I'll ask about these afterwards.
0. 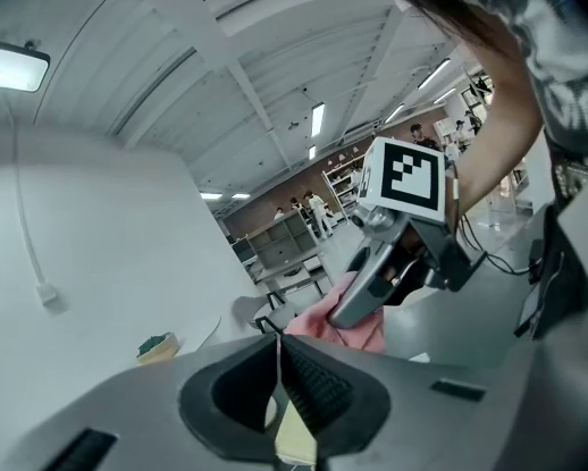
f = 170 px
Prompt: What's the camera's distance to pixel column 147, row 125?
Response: It's about 112.7 centimetres away.

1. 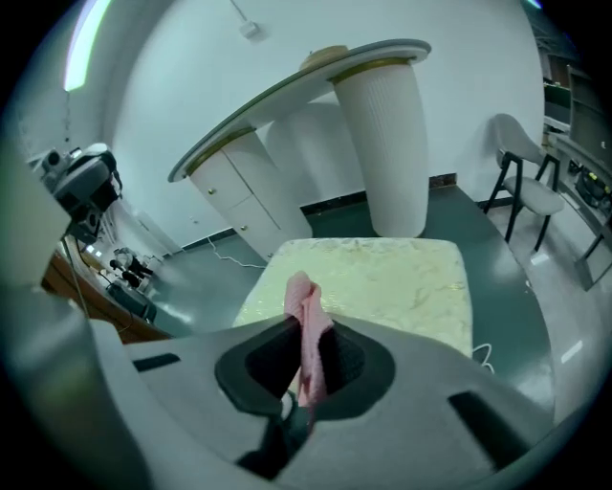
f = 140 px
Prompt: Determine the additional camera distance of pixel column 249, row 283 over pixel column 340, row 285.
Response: My estimate is 76.7 centimetres.

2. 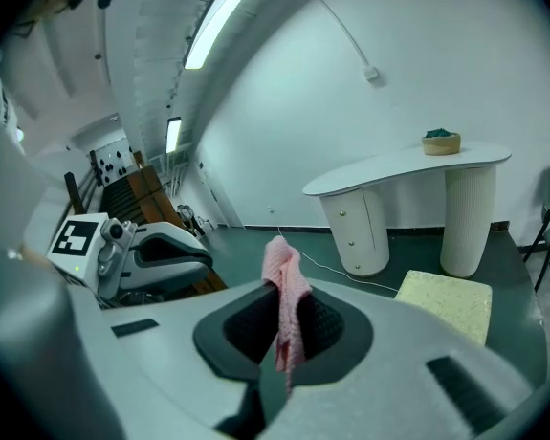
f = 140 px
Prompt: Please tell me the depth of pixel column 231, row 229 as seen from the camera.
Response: Maybe 389.2 centimetres.

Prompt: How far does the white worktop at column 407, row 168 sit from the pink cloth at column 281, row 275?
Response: About 73.5 centimetres, straight-line.

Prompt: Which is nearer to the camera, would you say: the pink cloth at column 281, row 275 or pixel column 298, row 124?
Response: The closer one is the pink cloth at column 281, row 275.

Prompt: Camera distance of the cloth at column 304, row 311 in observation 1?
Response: The cloth at column 304, row 311 in observation 1 sits about 10.0 centimetres away.

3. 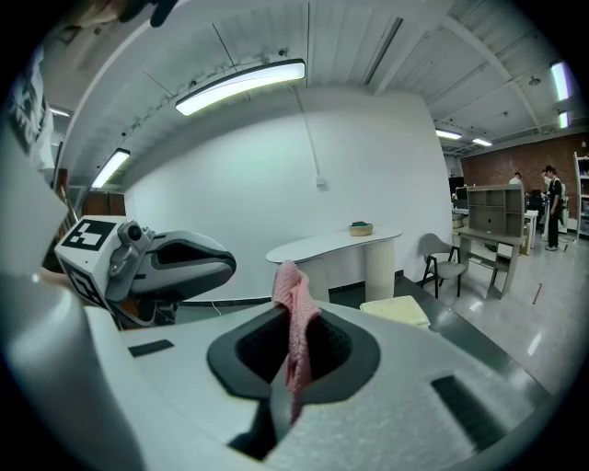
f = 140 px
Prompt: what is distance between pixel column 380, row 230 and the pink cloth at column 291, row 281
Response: ~135.9 centimetres

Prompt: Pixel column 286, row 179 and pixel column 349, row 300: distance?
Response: About 153.0 centimetres apart.

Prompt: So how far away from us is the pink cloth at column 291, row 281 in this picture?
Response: Roughly 11.1 centimetres.

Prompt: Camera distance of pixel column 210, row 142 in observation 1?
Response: It's about 37.6 centimetres away.

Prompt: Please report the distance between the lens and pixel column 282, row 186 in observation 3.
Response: 147.6 centimetres from the camera.

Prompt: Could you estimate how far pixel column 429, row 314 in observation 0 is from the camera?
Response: 98.3 centimetres.

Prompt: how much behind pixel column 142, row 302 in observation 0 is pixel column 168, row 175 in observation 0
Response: The gap is 86.5 centimetres.

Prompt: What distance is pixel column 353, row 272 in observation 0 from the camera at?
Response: Somewhere near 19.2 centimetres.

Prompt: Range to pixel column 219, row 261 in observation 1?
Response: 139.2 centimetres.

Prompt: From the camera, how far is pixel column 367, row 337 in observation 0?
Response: It's about 16.7 centimetres away.

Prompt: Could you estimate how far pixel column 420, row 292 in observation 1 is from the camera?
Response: Somewhere near 13.6 centimetres.

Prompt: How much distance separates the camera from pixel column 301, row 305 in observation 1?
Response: Maybe 10.5 centimetres.

